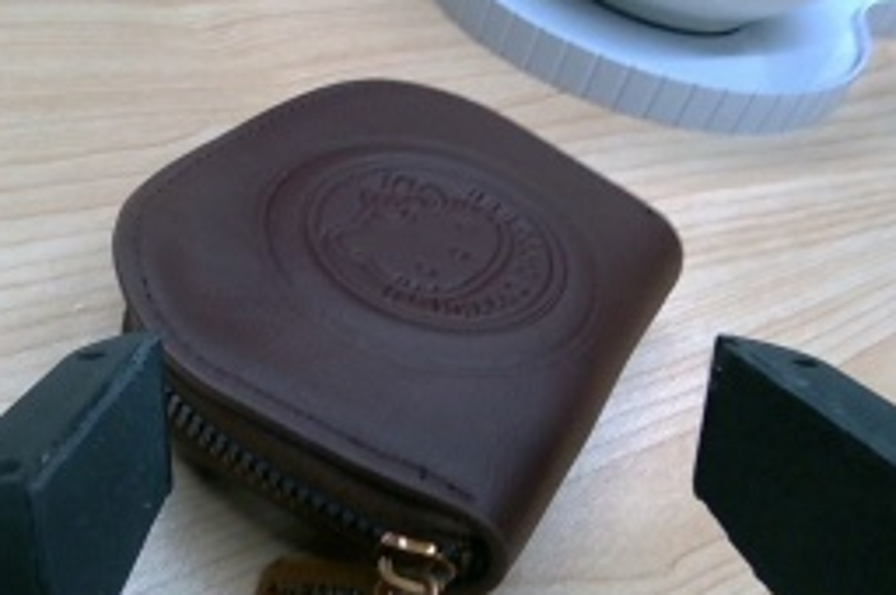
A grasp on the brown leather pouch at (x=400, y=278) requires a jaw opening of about 8 cm.
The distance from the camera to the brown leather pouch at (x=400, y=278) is 13 cm.
